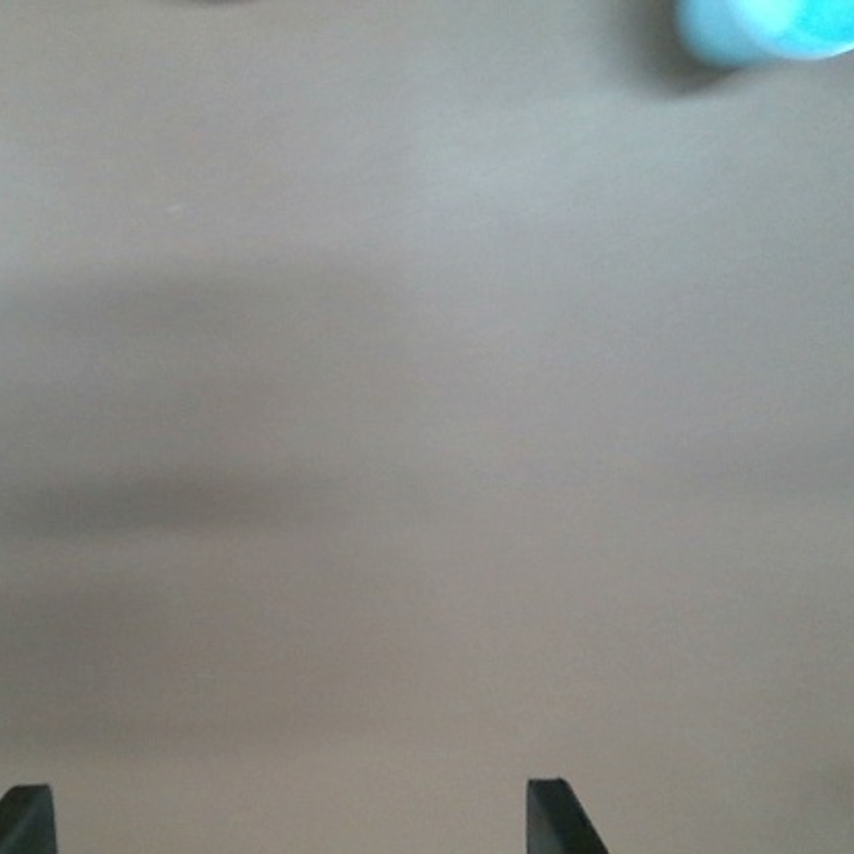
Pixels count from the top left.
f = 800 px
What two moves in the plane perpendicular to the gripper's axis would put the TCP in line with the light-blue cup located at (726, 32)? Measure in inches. right 6.8; up 9.3
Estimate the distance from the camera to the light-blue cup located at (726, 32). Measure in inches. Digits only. 13.1
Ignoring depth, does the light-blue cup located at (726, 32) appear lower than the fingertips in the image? no
